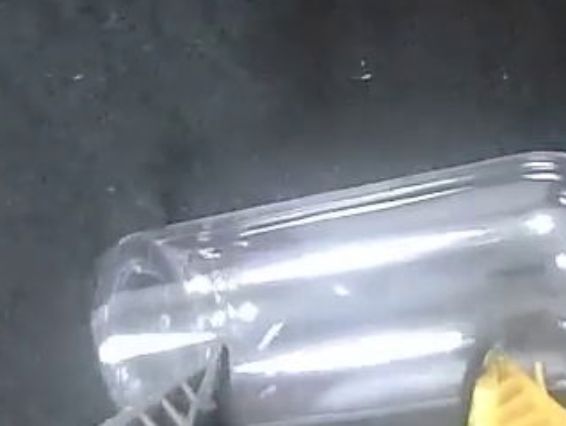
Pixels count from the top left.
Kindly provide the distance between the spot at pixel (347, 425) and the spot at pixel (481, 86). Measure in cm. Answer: 8.3 cm
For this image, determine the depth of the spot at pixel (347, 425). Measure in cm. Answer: 18.7 cm
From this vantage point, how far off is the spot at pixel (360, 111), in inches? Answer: 6.7 in
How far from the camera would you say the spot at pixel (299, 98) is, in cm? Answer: 17.2 cm
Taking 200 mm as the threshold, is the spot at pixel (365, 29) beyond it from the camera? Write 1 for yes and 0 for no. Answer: 0
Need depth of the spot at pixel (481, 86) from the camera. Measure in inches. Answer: 6.4 in
